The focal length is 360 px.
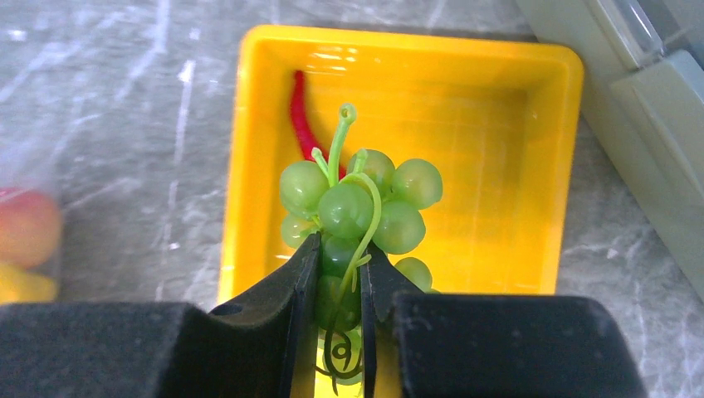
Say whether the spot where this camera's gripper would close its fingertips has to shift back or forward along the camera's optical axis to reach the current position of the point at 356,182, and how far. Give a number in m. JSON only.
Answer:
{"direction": "back", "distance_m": 0.021}

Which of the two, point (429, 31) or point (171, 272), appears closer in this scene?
point (429, 31)

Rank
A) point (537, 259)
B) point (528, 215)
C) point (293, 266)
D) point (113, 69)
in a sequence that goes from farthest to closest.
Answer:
point (113, 69) → point (528, 215) → point (537, 259) → point (293, 266)

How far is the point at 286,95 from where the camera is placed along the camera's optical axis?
320mm

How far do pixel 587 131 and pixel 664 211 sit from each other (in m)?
0.086

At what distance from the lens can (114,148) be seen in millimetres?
345

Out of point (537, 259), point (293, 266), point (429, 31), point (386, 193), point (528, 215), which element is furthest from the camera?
point (429, 31)

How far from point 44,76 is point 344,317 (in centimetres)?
41.4

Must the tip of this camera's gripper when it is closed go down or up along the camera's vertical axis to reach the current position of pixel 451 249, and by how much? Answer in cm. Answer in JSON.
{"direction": "down", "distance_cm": 2.7}

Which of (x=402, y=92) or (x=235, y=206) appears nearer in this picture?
(x=235, y=206)

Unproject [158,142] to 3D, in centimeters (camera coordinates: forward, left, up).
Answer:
(34.1, 19.1, 5.3)

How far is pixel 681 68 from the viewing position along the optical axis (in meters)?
0.187

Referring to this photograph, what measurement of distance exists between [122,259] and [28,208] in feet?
0.311

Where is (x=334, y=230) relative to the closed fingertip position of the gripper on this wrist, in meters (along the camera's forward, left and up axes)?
(-0.026, 0.002, 0.008)

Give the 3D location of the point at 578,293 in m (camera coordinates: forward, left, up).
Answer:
(0.314, -0.193, -0.085)

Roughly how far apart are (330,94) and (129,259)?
250mm

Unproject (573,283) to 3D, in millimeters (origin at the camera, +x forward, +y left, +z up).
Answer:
(314, -189, -76)

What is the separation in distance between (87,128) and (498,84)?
385mm

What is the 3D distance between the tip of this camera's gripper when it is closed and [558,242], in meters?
0.181

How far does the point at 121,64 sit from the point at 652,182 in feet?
1.532

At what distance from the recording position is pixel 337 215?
0.397ft

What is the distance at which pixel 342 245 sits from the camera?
12.4cm

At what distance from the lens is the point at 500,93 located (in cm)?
31.2

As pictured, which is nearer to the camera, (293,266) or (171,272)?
(293,266)

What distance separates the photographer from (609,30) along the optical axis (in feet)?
0.710

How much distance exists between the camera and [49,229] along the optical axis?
0.340 meters

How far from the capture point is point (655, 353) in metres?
0.310
